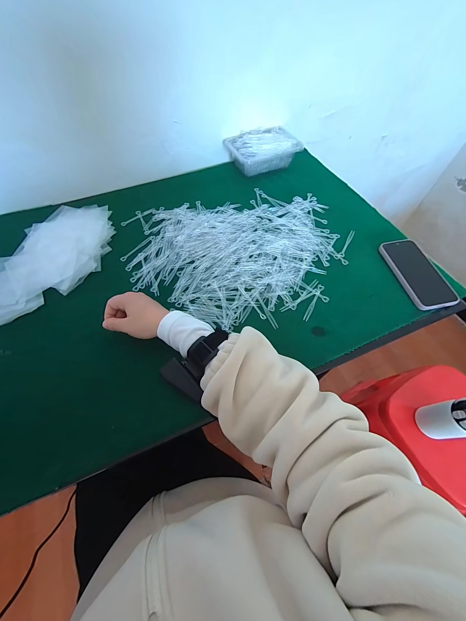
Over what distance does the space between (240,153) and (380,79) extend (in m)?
0.484

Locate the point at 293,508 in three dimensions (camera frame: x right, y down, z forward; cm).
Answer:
(6.0, 19.7, 23.9)

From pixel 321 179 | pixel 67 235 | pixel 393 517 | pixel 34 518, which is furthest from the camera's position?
pixel 34 518

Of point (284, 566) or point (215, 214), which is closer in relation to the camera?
point (284, 566)

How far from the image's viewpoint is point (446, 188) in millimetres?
1095

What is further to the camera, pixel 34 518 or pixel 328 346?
pixel 34 518

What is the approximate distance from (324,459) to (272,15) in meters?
0.920

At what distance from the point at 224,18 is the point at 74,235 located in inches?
25.11

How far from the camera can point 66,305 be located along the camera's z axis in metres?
0.450

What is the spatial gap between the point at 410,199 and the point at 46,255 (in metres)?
1.431

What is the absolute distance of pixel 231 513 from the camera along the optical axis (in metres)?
0.251

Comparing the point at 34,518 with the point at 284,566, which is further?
the point at 34,518

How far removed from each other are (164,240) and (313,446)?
1.512ft

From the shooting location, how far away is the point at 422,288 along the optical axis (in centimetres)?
43.9

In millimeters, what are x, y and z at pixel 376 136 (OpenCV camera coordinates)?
(484, -584, 809)

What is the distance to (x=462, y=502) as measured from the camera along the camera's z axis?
0.565m

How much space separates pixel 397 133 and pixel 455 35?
225 mm

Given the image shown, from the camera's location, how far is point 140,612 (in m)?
0.191

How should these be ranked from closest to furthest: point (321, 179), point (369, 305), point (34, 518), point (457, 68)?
point (369, 305), point (321, 179), point (457, 68), point (34, 518)

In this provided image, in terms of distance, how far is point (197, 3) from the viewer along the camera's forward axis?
0.568 m

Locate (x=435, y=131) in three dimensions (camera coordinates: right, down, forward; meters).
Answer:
(0.742, -0.657, 0.880)

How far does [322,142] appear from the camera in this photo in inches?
29.56

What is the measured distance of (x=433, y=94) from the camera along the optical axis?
0.763m
